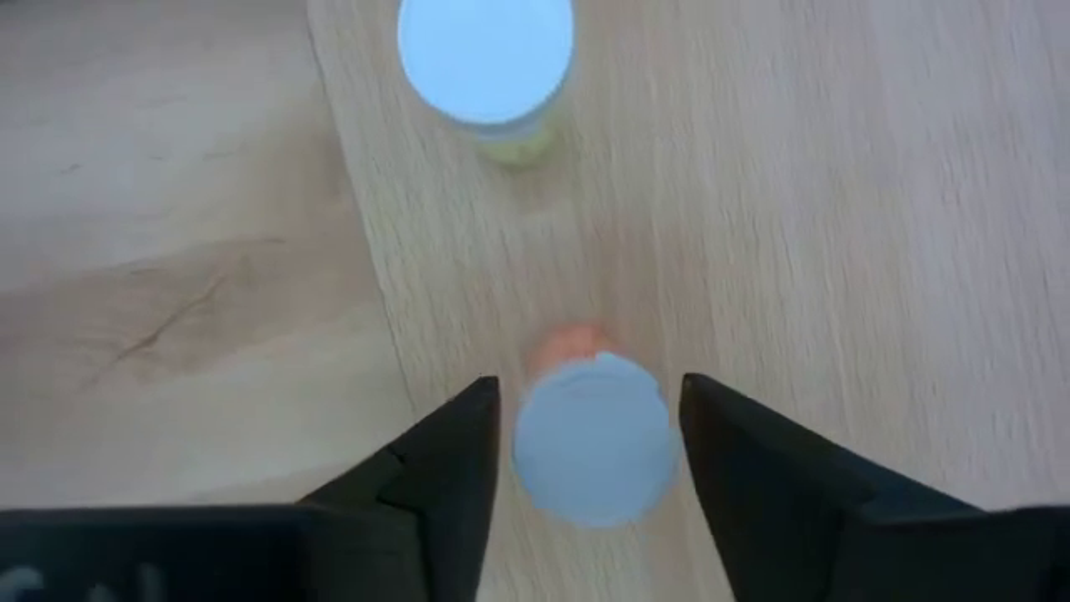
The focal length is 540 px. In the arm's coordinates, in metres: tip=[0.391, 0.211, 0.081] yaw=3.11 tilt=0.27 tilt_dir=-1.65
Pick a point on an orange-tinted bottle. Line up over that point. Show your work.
Orange-tinted bottle: at (589, 438)
Going straight down, the gripper lands at: (590, 400)
Offset right in the picture ≈ -0.003 m
Offset up in the picture ≈ 0.000 m
Picture right, in the arm's axes = (cos(yaw), sin(yaw)) = (cos(3.11), sin(3.11)) = (-1.000, 0.032)
Picture up, in the arm's axes = (-sin(yaw), cos(yaw)) = (-0.032, -1.000)
Move = offset right × picture right + offset up × picture up = -0.003 × (-1.000, 0.032) + 0.000 × (-0.032, -1.000) = (0.003, 0.000) m
New position = tip + move = (0.391, 0.211) + (0.003, 0.000) = (0.394, 0.211) m
Distance to move = √(0.003² + 0.000²) = 0.003 m
Lined up already (within 0.02 m)? 0.003 < 0.02, so yes
